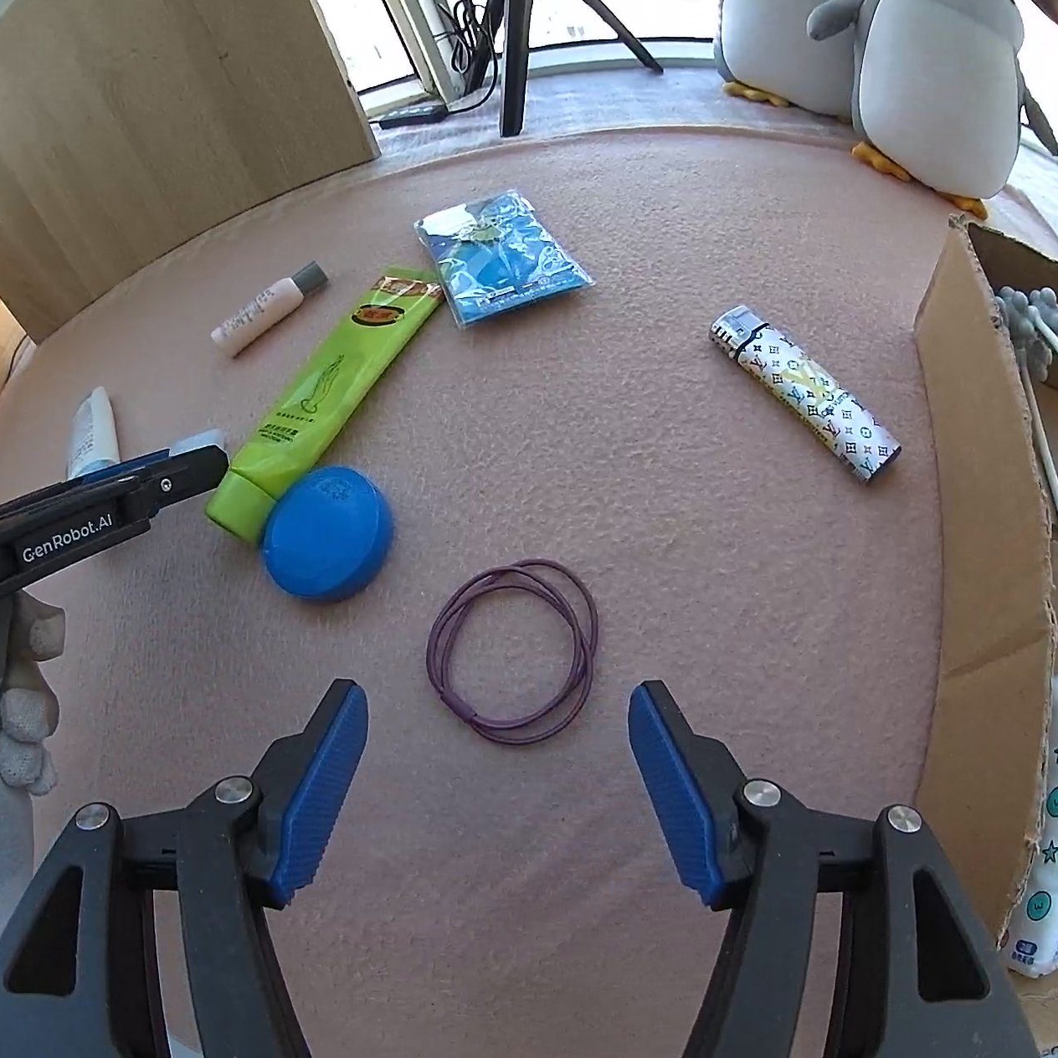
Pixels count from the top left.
Q: Estimate the round blue lid seen at <327, 531>'s real width, not how big it looks in the image.
A: Close to 4.9 cm.
Q: Depth to the green tube seen at <327, 388>, please.
A: About 20.0 cm from the camera.
Q: What's the depth of the patterned lighter seen at <751, 343> in this frame?
A: The patterned lighter seen at <751, 343> sits about 15.9 cm away.
